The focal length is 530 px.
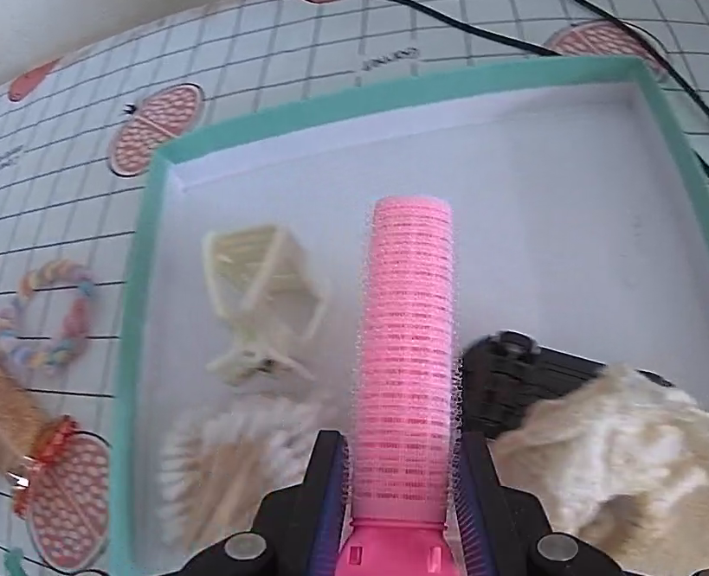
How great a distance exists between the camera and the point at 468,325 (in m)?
0.195

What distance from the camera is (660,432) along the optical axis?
0.376 ft

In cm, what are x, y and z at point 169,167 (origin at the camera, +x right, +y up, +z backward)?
(-9.3, 6.0, -25.1)

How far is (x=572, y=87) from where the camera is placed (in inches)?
8.25

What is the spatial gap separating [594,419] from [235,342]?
0.375ft

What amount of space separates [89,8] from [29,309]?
33.3 centimetres

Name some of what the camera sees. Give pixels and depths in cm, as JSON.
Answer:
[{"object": "teal tray", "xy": [701, 208], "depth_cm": 16.7}, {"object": "cream clip", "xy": [264, 295], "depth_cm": 16.9}]

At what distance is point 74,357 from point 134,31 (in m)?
0.267

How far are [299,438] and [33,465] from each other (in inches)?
5.55

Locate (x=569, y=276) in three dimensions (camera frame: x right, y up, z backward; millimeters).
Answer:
(81, 5, -191)

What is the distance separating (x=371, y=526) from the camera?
11.0cm

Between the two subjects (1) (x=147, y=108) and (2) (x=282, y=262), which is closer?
(2) (x=282, y=262)

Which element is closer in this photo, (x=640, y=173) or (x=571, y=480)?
(x=571, y=480)

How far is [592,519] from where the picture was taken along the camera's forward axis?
0.388 feet

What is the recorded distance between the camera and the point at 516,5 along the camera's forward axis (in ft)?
0.876

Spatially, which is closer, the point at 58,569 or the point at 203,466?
the point at 203,466

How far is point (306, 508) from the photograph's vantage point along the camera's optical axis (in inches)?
3.58

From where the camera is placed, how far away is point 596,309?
0.183 meters
